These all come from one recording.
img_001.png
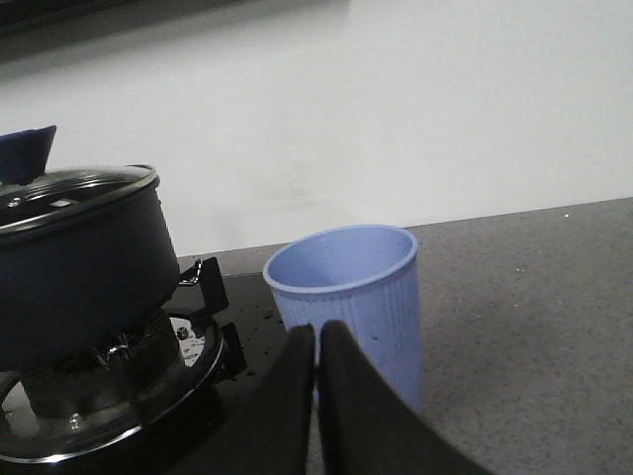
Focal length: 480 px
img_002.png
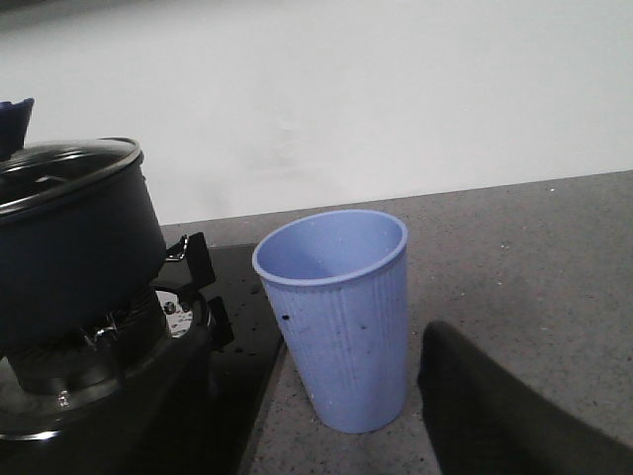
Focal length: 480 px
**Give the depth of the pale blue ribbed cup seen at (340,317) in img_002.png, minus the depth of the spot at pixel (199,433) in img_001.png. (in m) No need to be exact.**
-0.07

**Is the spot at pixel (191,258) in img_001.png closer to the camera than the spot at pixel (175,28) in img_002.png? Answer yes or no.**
No

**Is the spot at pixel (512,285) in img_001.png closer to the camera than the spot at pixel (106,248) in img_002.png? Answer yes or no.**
No

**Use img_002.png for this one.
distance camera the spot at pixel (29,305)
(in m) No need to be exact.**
0.27

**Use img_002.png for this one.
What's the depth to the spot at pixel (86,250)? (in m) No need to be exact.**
0.28

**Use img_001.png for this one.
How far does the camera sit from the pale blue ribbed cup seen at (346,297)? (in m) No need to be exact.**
0.22

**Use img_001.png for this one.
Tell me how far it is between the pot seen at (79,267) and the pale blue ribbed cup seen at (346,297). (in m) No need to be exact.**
0.16

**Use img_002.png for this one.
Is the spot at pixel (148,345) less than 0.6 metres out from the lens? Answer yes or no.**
Yes

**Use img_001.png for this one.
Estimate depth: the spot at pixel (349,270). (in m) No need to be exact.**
0.30

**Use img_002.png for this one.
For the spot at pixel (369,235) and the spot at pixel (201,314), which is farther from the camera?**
spot at pixel (201,314)

